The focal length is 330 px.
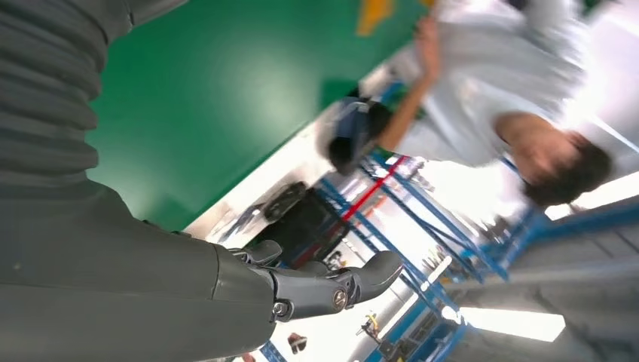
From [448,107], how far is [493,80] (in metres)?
0.14

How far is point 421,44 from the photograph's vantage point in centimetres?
92.9

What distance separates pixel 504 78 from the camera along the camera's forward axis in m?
0.88

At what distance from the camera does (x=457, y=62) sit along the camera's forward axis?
3.062ft

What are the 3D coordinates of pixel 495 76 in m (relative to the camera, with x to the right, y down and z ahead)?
(0.490, -0.297, 0.888)

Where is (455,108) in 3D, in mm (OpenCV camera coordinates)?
(417, -228, 979)

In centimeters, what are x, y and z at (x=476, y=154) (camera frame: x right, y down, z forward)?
(49.6, -9.4, 100.9)

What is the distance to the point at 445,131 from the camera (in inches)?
39.90

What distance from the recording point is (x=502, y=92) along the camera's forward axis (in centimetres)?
88.7

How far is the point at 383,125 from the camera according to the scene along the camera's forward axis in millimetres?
1104

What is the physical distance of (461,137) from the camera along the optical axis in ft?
3.28

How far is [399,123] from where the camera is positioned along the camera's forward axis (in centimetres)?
107.0

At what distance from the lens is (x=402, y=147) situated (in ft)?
3.70
